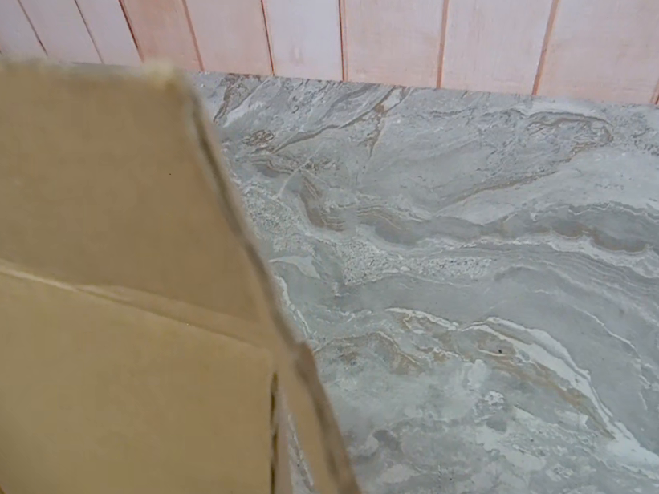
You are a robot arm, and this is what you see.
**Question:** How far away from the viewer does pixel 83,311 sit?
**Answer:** The picture puts pixel 83,311 at a depth of 100 millimeters.

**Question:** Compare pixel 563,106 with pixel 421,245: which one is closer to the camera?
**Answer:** Comparing pixel 563,106 with pixel 421,245, the nearer to the camera is pixel 421,245.

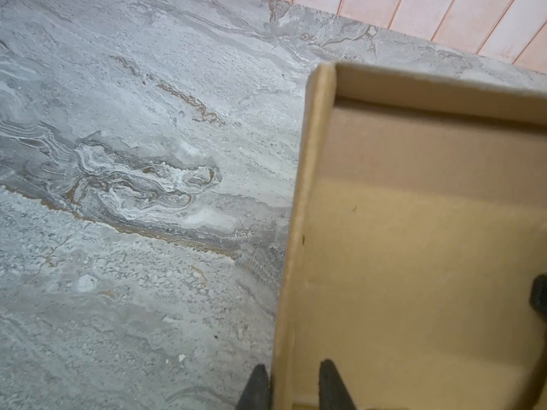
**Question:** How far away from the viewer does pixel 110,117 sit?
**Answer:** The picture puts pixel 110,117 at a depth of 234 millimeters.

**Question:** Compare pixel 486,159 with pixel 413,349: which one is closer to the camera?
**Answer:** Comparing pixel 486,159 with pixel 413,349, the nearer to the camera is pixel 486,159.

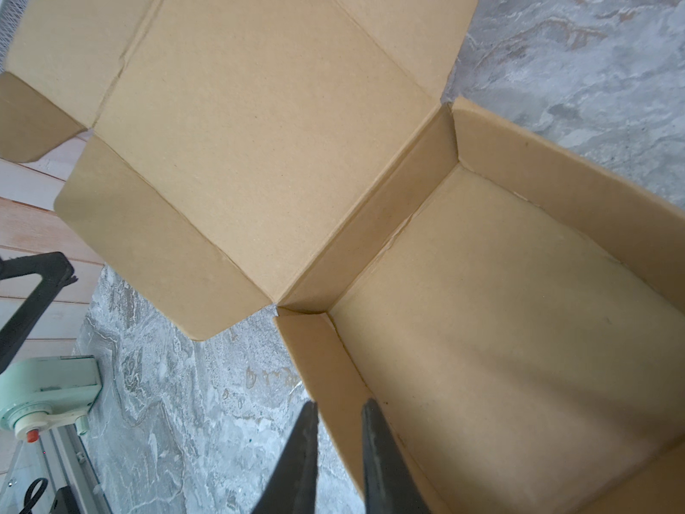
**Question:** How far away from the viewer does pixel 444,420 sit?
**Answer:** The picture puts pixel 444,420 at a depth of 164 millimeters.

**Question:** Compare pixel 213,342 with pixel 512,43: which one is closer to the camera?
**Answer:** Comparing pixel 213,342 with pixel 512,43, the nearer to the camera is pixel 512,43.

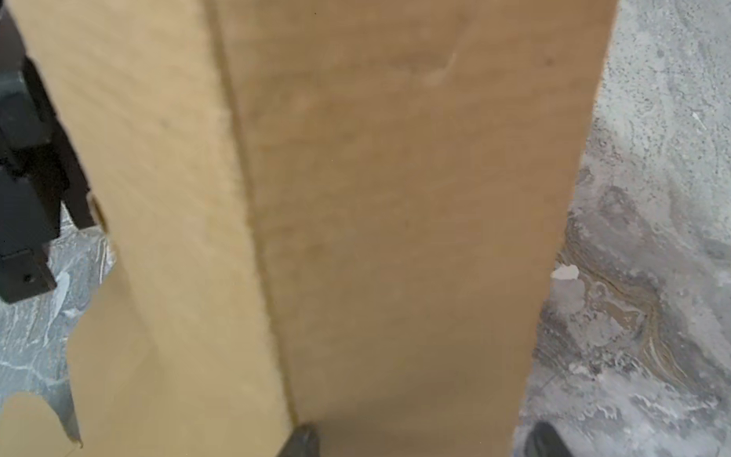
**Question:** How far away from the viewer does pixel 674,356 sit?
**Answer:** The picture puts pixel 674,356 at a depth of 206 millimeters.

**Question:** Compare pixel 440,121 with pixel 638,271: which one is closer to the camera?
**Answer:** Comparing pixel 440,121 with pixel 638,271, the nearer to the camera is pixel 440,121.

